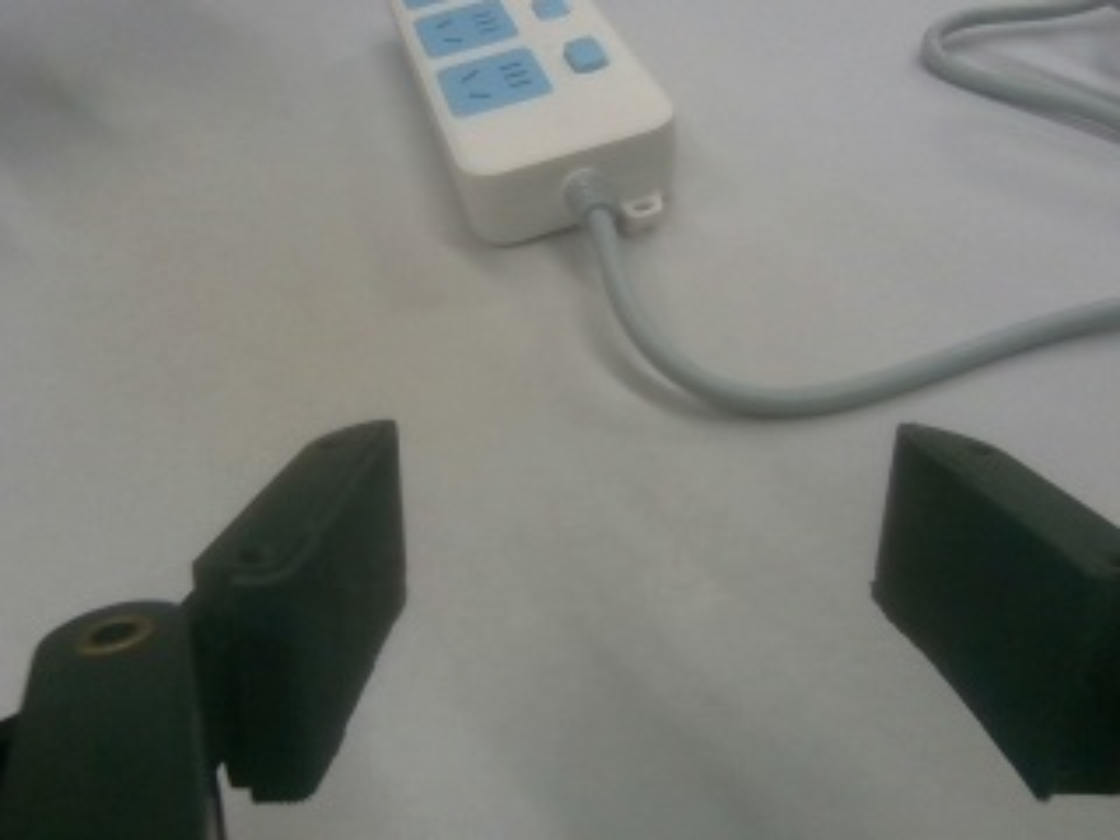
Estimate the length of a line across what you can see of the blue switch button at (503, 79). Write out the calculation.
Physical span ≈ 3.3 cm
Opposite edges: (445, 94), (541, 70)
Span in the image = sqrt((541 - 445)^2 + (94 - 70)^2) = 99 px
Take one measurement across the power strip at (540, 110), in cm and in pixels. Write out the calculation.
Physical span ≈ 7.4 cm
Opposite edges: (434, 124), (663, 94)
Span in the image = sqrt((663 - 434)^2 + (124 - 94)^2) = 231 px
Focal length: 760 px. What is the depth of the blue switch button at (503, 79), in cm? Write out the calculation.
Depth = focal length * physical span / span in the image = 760 * 3.3 / 99 = 25.3 cm
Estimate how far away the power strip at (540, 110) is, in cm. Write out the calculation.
Depth = focal length * physical span / span in the image = 760 * 7.4 / 231 = 24.3 cm
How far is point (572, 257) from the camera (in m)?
0.246
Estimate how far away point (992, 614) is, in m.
0.079
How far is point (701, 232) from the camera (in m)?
0.253
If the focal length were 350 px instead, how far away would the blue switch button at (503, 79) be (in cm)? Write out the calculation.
Depth = focal length * physical span / span in the image = 350 * 3.3 / 99 = 11.7 cm
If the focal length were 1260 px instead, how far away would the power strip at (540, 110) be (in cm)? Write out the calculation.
Depth = focal length * physical span / span in the image = 1260 * 7.4 / 231 = 40.4 cm
